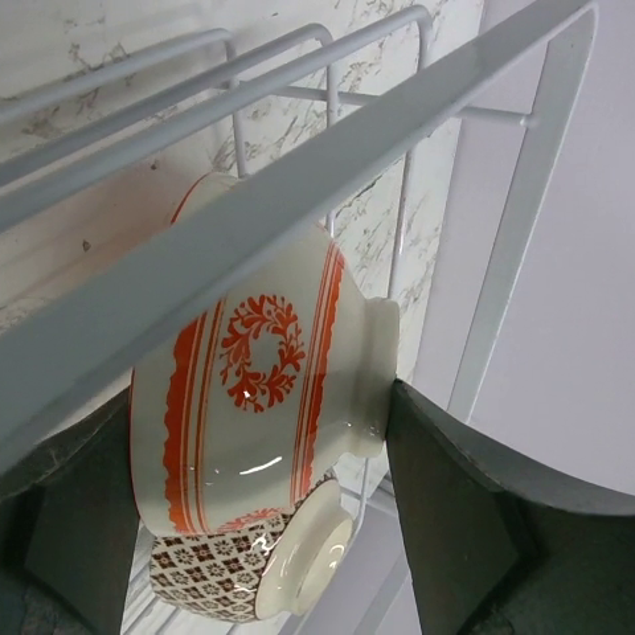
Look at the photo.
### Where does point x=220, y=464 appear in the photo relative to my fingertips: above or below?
Below.

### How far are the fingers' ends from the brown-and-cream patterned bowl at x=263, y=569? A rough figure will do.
Approximately 0.12 meters.

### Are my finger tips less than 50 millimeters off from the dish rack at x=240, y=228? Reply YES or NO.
NO

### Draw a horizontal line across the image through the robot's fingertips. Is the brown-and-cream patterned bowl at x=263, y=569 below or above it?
Below.

